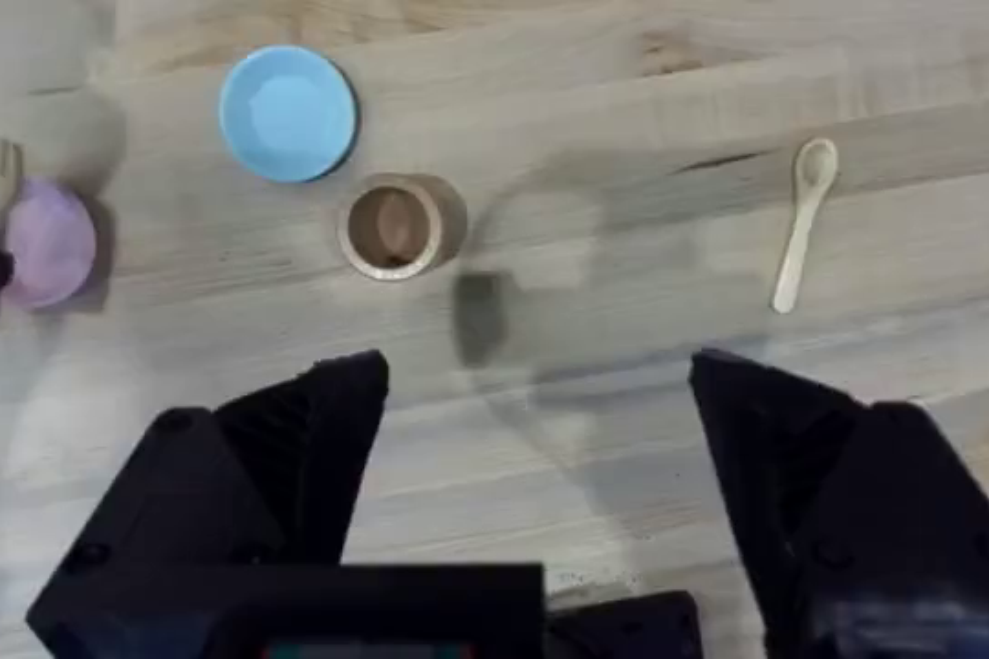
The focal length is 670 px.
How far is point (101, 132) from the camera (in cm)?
40.3
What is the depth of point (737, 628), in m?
0.456
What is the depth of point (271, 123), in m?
0.403
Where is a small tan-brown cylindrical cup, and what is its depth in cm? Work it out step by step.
Position in the image: (405, 216)
Edge pixels: (402, 174), (402, 279)
Span in the image = 279 - 174 = 105 px
Physical span ~ 5.6 cm
Distance = focal length * physical span / span in the image = 670 * 5.6 / 105 = 35.7 cm
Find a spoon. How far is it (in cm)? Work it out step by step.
Position in the image: (815, 162)
Edge pixels: (793, 307), (820, 138)
Span in the image = sqrt((820 - 793)**2 + (307 - 138)**2) = 171 px
Physical span ~ 10.6 cm
Distance = focal length * physical span / span in the image = 670 * 10.6 / 171 = 41.5 cm
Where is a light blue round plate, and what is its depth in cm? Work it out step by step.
Position in the image: (288, 97)
Edge pixels: (220, 114), (358, 114)
Span in the image = 358 - 220 = 138 px
Physical span ~ 8.1 cm
Distance = focal length * physical span / span in the image = 670 * 8.1 / 138 = 39.3 cm
